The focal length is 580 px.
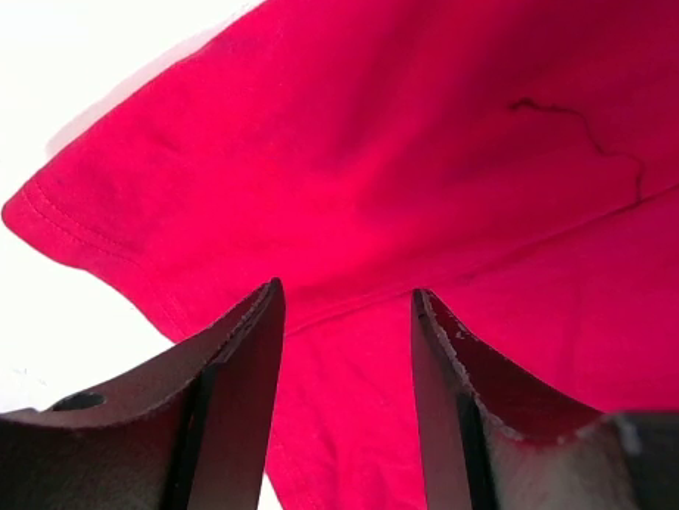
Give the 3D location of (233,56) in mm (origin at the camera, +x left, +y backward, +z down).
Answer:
(33, -179, -62)

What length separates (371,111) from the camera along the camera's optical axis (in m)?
0.18

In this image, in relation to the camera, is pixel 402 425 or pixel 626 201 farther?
pixel 402 425

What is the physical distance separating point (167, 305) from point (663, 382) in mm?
191

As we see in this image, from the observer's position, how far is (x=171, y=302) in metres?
0.24

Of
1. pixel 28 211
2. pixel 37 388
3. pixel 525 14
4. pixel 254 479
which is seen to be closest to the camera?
pixel 254 479

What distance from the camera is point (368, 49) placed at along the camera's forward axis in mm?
167

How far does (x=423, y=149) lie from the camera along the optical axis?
0.18 m

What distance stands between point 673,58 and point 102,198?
18.6cm

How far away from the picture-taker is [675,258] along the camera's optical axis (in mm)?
172

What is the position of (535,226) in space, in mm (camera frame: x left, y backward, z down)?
(-63, -181, -9)

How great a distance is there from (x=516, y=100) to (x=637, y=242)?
5.9 centimetres

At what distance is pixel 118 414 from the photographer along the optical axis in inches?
2.76

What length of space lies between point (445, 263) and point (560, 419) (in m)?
0.13

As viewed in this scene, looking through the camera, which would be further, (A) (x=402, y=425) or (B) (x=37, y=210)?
(A) (x=402, y=425)

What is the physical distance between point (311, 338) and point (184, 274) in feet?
0.19

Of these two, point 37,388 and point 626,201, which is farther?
point 37,388

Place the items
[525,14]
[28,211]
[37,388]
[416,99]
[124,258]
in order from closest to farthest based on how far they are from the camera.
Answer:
[525,14] → [416,99] → [28,211] → [124,258] → [37,388]

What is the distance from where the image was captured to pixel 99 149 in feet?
0.65

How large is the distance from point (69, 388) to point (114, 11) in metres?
0.20

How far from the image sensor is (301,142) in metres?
0.19

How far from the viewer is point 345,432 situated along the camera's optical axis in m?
0.26

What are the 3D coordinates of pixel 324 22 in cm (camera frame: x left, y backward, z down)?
(0.4, -16.7, -6.8)
